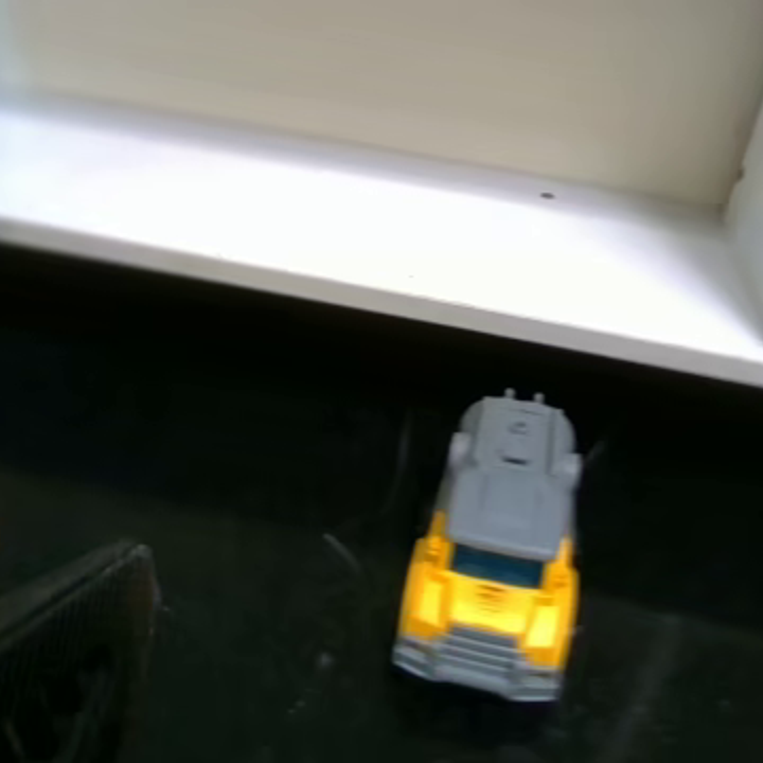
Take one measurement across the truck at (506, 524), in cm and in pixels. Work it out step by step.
Real span: about 10.9 cm
Edges: (473, 688), (532, 401)
Span in pixels = sqrt((532 - 473)^2 + (688 - 401)^2) = 293 px
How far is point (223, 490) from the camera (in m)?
0.32
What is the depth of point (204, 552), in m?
0.29
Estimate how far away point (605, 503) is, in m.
0.34
